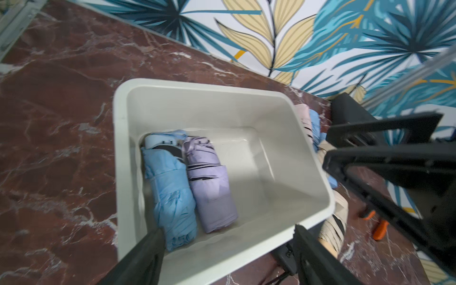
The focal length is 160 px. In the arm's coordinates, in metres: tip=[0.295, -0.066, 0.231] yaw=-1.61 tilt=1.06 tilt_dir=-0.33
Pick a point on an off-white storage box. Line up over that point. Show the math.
Off-white storage box: pixel (249, 122)
Spot straight below the gripper: (174, 236)
Gap right in the picture: about 0.128 m
Gap up in the picture: about 0.211 m
Picture right, in the arm's axes = (cos(yaw), sin(yaw)) = (cos(-1.61), sin(-1.61)) = (-0.039, -0.999)
Picture up, in the arm's axes = (-sin(yaw), cos(yaw)) = (0.999, -0.039)
Move = gap right * picture right + gap up * picture up = 0.128 * (-0.039, -0.999) + 0.211 * (0.999, -0.039) = (0.206, -0.136) m
Goal = tip + move = (0.295, -0.066) + (0.206, -0.136) = (0.501, -0.202) m
Distance to move = sqrt(0.206^2 + (-0.136)^2) = 0.247 m
Already lined up (within 0.02 m)? 0.247 >= 0.02, so no
